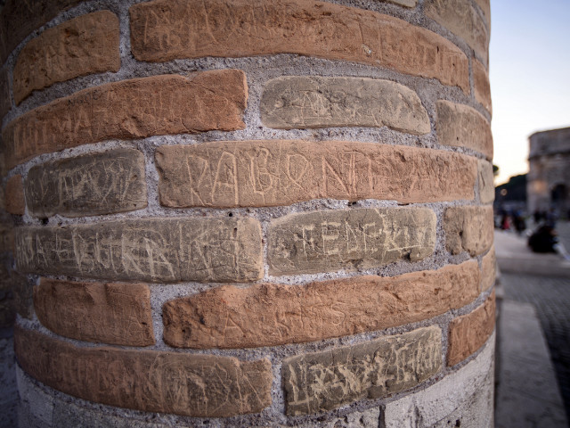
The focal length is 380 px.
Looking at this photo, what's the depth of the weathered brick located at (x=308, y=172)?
about 0.298 meters
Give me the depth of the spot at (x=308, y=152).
about 0.298 meters
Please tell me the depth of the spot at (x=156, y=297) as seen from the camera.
about 0.303 meters
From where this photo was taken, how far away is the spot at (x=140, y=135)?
about 0.304 meters
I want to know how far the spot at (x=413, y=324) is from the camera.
about 0.337 meters
